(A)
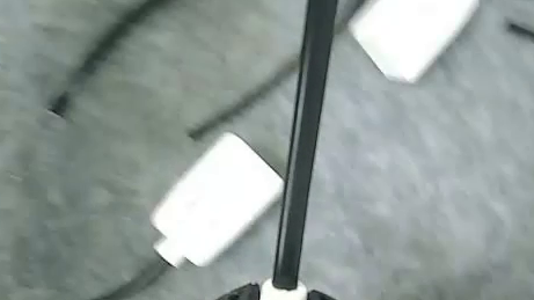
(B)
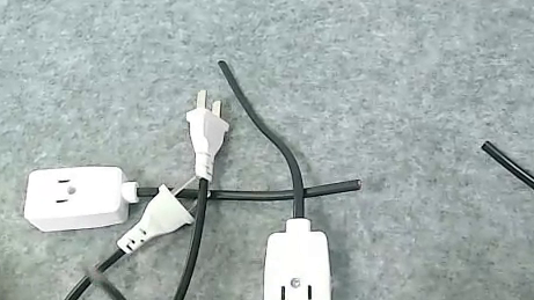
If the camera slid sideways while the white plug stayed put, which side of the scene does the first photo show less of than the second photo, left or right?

Right.

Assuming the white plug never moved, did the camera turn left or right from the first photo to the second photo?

Right.

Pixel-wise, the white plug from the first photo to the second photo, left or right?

Left.

